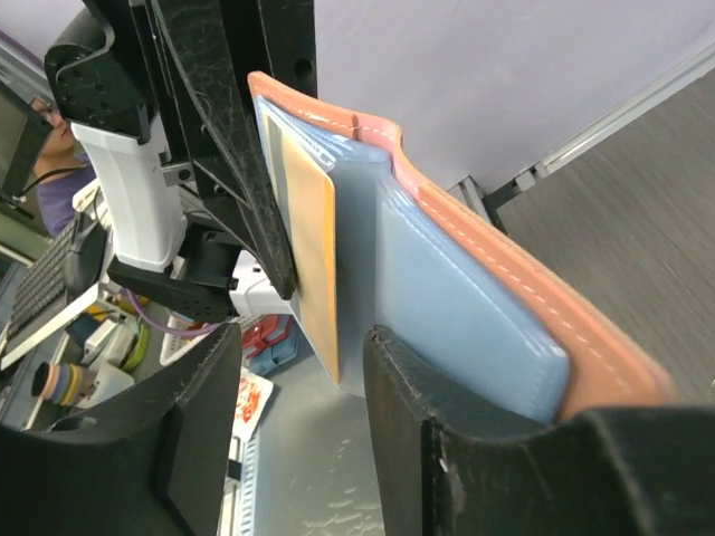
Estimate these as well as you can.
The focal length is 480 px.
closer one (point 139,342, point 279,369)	point 279,369
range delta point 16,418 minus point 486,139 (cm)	226.3
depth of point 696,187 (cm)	50.8
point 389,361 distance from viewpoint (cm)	10.9
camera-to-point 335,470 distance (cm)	61.8
